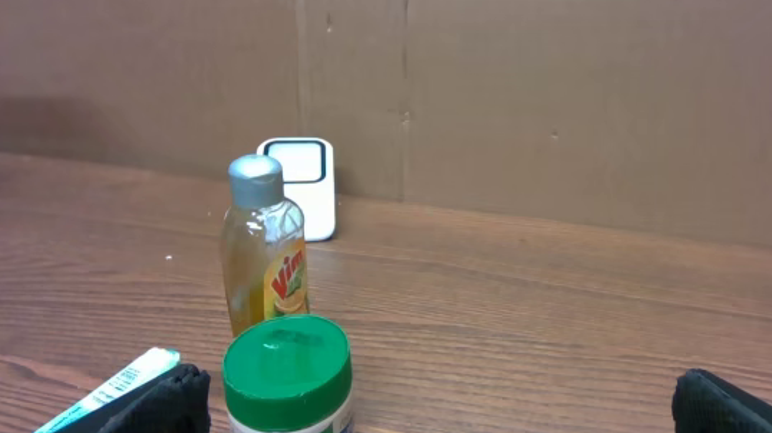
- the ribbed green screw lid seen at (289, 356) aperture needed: 0.06 metres
